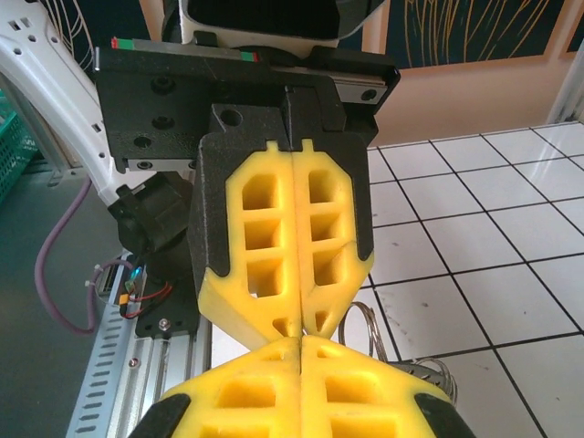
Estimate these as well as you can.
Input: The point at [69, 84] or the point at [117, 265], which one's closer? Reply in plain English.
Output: Looking at the point at [117, 265] and the point at [69, 84], the camera sits closer to the point at [69, 84].
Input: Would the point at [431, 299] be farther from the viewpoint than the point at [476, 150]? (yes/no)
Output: No
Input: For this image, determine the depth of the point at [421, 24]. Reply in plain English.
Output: From the lens, the point at [421, 24] is about 61.2 centimetres away.
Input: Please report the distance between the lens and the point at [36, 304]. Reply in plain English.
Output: From the lens, the point at [36, 304] is about 45.8 centimetres away.
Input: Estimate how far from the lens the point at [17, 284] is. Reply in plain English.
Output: The point at [17, 284] lies at roughly 48.5 centimetres from the camera.
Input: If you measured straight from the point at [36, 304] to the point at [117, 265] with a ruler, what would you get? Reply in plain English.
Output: A string stretched from the point at [36, 304] to the point at [117, 265] would measure 10.5 centimetres.
